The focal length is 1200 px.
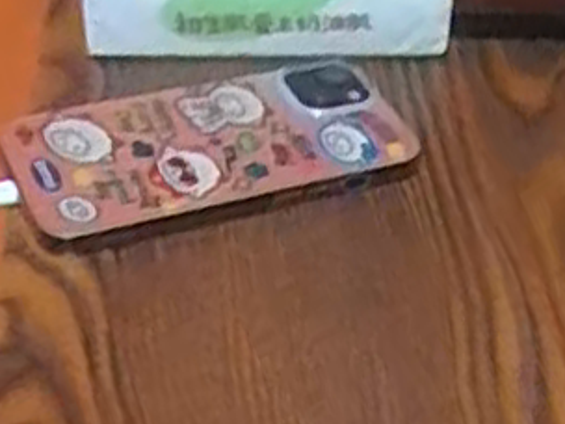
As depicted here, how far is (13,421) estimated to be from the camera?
0.339 meters

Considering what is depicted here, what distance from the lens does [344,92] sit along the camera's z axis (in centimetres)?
44.0

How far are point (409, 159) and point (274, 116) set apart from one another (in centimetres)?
5.1

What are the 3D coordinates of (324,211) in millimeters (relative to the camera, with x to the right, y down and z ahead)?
(14, 0, 414)

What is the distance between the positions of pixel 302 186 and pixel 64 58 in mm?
119

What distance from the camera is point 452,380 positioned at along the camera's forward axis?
0.360m

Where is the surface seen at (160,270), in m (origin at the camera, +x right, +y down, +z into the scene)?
(-0.038, 0.019, 0.386)

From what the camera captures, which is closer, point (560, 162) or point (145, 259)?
point (145, 259)

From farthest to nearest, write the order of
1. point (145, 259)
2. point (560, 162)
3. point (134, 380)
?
point (560, 162) > point (145, 259) > point (134, 380)

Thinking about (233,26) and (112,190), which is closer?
(112,190)

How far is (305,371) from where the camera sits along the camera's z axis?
0.361 meters

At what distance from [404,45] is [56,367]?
198 millimetres

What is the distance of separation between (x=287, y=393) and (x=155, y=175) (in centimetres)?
9.5

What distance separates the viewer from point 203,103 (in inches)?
17.21

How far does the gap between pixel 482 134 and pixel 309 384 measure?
0.140 metres

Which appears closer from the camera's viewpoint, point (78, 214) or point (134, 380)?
point (134, 380)

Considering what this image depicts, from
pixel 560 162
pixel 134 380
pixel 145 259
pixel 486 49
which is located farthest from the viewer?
pixel 486 49

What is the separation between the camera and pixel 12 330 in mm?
368

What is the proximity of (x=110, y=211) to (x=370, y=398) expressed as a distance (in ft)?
0.359

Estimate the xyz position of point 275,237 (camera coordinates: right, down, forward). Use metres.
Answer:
(-0.002, 0.008, 0.403)

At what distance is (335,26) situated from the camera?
1.512 feet

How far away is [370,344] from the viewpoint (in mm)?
368

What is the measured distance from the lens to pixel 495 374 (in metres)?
0.363
